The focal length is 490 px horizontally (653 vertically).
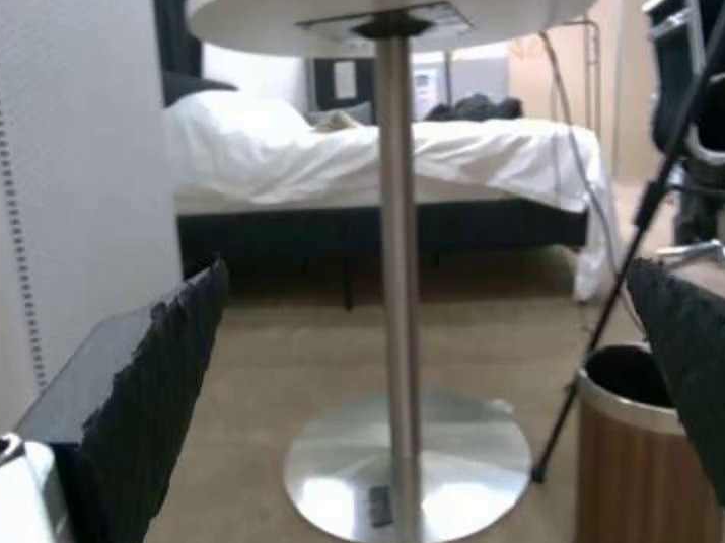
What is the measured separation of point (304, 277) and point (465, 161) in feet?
3.36

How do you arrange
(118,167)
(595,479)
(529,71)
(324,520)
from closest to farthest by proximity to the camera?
1. (595,479)
2. (324,520)
3. (118,167)
4. (529,71)

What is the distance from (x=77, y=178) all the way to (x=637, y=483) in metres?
1.16

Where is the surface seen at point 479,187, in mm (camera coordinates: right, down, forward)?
(465, -249, 1939)

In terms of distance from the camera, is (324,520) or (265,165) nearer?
(324,520)

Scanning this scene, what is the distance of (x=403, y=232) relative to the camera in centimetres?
101.6

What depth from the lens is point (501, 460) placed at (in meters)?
1.06

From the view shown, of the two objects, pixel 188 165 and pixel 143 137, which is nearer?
pixel 143 137

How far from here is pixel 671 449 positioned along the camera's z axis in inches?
25.68

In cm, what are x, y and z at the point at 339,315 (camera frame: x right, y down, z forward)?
(-9.3, 13.7, 202.9)

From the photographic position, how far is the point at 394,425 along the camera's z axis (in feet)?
3.56

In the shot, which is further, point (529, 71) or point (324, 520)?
point (529, 71)

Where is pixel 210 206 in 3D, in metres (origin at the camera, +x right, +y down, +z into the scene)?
(-0.635, -0.204, 2.106)

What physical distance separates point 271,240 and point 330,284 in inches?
16.37

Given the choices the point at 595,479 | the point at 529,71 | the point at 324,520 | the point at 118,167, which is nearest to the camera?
the point at 595,479

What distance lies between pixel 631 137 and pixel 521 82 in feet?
4.19

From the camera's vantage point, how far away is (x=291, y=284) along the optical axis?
8.153ft

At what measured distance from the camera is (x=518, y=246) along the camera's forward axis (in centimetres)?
197.2

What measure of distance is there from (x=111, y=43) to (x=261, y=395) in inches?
31.03

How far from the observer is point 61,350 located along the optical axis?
1.05m

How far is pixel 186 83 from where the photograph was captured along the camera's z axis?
2.44 meters

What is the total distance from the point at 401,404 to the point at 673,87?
1695mm

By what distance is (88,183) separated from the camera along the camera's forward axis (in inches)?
44.51
